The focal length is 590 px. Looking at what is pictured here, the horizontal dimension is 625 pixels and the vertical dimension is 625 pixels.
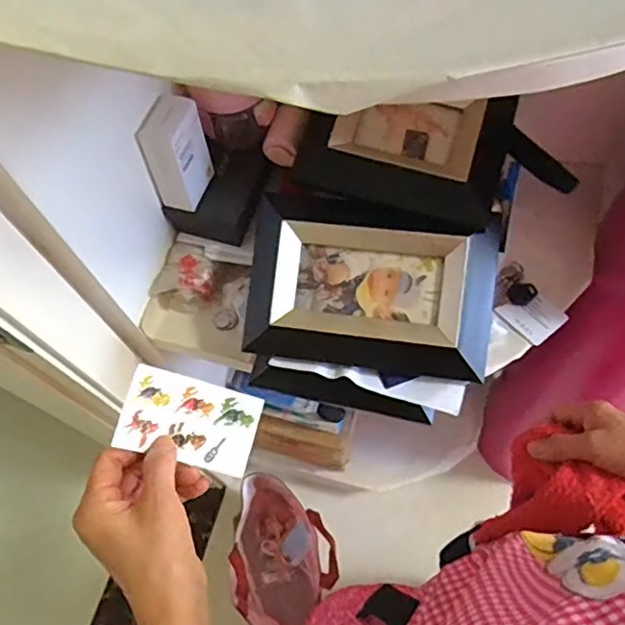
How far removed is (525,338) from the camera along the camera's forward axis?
67.0cm

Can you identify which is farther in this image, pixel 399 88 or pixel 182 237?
pixel 182 237

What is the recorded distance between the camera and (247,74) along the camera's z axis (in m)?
0.284

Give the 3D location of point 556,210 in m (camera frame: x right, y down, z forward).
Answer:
(0.305, -0.128, 0.742)

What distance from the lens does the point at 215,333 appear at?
0.692m

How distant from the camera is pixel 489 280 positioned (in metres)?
0.600

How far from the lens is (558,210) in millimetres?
743

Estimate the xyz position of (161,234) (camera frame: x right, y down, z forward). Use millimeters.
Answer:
(-176, -91, 687)

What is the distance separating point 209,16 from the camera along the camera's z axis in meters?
0.305

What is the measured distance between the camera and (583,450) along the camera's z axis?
1.539 ft

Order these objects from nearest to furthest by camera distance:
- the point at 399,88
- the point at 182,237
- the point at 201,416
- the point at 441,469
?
the point at 399,88 → the point at 201,416 → the point at 182,237 → the point at 441,469

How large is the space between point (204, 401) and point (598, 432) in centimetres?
30.8

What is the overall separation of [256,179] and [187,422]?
14.79 inches

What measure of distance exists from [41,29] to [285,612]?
1256 millimetres

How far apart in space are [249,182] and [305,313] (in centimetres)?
18.9

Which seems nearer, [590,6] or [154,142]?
[590,6]

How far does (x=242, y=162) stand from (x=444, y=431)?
852 millimetres

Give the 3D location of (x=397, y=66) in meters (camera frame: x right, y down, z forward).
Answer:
(0.041, -0.117, 0.282)

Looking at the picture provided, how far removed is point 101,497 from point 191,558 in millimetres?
67

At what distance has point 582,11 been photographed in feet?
0.965

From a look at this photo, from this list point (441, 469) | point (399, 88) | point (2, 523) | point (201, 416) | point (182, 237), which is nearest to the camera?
point (399, 88)

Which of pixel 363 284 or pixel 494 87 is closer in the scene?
pixel 494 87

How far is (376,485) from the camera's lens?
1318 millimetres
